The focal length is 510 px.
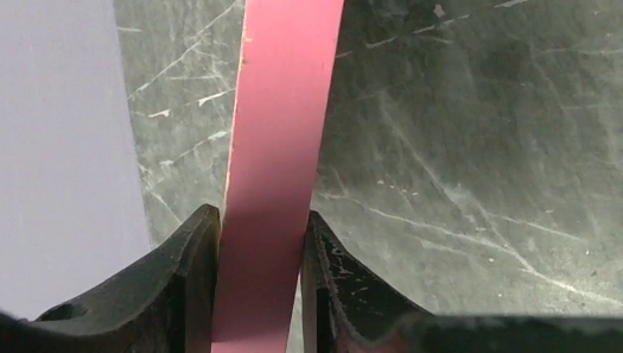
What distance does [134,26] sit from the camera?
612mm

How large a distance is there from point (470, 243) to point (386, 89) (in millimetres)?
121

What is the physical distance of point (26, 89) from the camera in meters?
0.56

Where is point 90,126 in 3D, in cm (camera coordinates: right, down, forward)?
(-27.3, -6.2, 61.4)

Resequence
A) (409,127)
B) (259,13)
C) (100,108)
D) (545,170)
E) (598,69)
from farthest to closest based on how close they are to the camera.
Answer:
(100,108) → (409,127) → (545,170) → (598,69) → (259,13)

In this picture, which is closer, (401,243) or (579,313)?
(579,313)

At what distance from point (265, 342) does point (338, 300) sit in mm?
66

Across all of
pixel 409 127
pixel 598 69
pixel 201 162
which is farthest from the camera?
pixel 201 162

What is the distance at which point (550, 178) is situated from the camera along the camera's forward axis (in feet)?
1.00

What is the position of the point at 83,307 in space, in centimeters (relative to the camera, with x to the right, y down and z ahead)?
(-3.5, 2.0, 7.7)

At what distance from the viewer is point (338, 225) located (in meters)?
0.43

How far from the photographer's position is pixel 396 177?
38.0 cm

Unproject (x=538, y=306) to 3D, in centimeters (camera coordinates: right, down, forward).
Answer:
(13.8, 7.9, 32.2)

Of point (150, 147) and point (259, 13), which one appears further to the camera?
point (150, 147)

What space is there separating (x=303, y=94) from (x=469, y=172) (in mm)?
244

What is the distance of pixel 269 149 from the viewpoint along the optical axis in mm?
124

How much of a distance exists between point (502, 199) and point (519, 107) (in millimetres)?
58

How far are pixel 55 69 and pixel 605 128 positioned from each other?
0.56 m

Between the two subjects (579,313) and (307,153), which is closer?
(307,153)

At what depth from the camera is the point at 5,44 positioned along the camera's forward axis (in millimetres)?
547

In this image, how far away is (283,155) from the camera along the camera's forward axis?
0.12 m

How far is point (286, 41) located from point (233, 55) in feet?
1.27

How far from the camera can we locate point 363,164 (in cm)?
39.9
